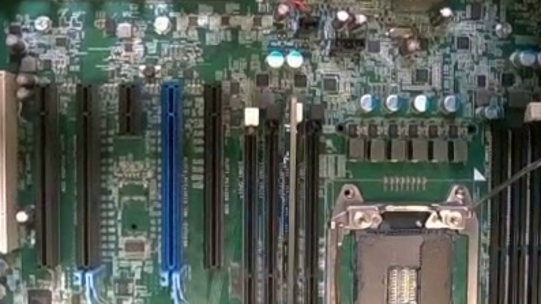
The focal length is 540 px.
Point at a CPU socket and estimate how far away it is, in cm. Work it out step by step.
Pixel: (406, 285)
Edges: (354, 287), (450, 287)
Size in the image = 450 - 354 = 96 px
Real size ≈ 4.9 cm
Distance from the camera = focal length × real size / size in the image = 540 × 4.9 / 96 = 27.6 cm
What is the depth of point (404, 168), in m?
0.269
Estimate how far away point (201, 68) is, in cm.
26.6
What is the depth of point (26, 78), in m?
0.254
